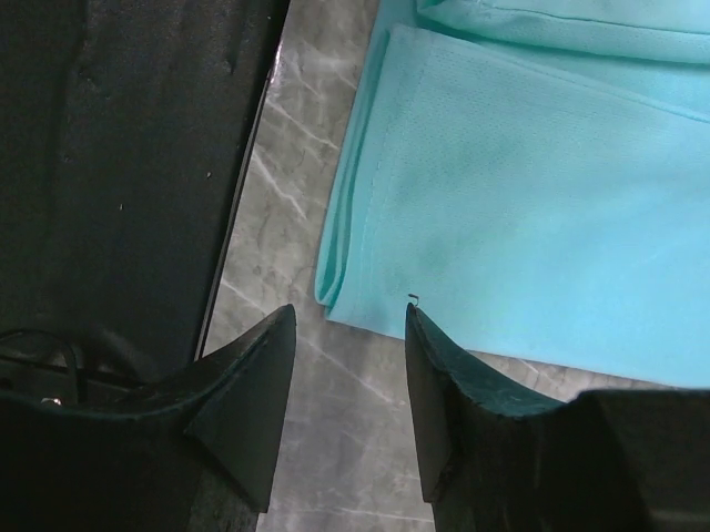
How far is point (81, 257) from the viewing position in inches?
6.80

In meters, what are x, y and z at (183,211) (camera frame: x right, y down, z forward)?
(-0.072, -0.021, 0.173)

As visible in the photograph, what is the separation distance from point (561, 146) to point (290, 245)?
121mm

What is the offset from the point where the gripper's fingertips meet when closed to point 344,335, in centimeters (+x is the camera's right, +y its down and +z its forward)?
(-0.3, 1.3, 4.1)

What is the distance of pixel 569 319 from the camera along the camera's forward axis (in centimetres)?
19.7

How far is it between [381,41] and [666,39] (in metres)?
0.113

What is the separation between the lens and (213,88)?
0.165 m

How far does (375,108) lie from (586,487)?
0.159m

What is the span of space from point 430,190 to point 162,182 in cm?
10.7

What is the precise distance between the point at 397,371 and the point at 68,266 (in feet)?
0.471

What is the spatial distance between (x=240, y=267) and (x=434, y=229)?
8.3 centimetres

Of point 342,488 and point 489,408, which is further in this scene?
point 342,488

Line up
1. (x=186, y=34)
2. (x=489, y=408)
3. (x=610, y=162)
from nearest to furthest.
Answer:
(x=489, y=408), (x=186, y=34), (x=610, y=162)

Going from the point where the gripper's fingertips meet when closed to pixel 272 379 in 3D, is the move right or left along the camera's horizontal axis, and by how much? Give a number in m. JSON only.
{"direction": "left", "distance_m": 0.019}

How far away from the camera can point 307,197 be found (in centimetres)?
17.7

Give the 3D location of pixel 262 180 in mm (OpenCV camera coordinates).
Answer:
(-41, -33, 174)

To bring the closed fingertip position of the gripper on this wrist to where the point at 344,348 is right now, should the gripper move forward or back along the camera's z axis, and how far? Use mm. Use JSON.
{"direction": "forward", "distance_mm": 42}

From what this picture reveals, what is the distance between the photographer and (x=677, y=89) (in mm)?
180

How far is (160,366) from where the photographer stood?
18.4 centimetres

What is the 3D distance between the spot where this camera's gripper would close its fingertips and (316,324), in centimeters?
4.2

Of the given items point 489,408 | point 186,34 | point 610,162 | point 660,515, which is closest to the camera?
point 660,515

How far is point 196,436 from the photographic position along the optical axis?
0.213ft

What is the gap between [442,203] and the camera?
18.2 centimetres

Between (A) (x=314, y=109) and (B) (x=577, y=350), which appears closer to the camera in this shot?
(A) (x=314, y=109)

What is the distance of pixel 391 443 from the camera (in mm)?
202

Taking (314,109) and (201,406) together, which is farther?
(314,109)

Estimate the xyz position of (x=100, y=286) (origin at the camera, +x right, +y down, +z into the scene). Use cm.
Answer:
(-10.7, 0.9, 17.6)
